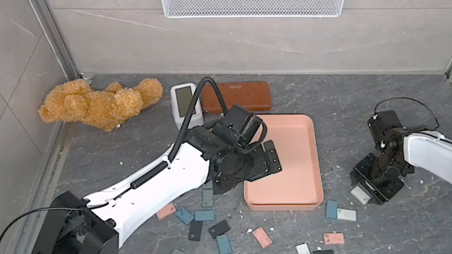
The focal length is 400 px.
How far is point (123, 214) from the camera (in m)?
0.47
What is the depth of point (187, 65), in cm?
125.4
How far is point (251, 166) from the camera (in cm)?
76.0
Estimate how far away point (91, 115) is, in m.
1.03
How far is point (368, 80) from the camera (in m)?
1.23
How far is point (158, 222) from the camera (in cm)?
93.3
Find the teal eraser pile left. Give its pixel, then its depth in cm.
(182, 214), 93.3 cm
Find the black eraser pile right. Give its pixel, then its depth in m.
(219, 228), 0.921 m
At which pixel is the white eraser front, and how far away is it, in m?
(303, 251), 0.881 m
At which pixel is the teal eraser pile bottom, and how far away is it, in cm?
(224, 246), 88.9 cm
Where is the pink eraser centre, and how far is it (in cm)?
(262, 237), 89.9 cm
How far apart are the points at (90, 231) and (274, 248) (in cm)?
50.6
